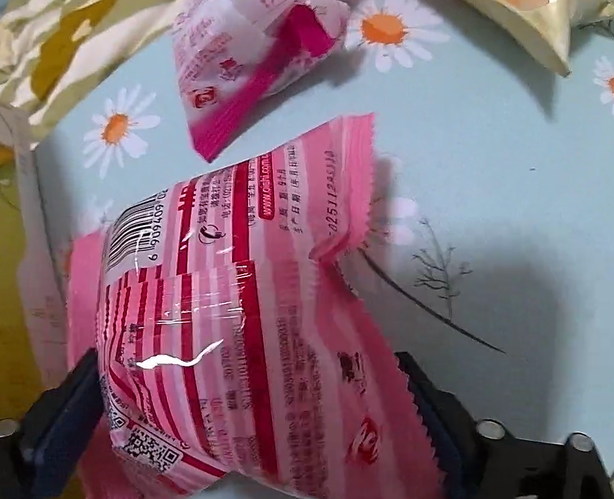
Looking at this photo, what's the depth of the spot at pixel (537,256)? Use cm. 11.9 centimeters
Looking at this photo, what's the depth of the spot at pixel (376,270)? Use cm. 13.2 centimeters
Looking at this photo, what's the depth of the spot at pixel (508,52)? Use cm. 13.4 centimeters
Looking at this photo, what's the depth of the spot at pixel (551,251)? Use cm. 11.8 centimeters
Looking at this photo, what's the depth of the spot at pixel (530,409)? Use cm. 10.8 centimeters
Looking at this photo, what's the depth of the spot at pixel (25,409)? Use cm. 9.4 centimeters
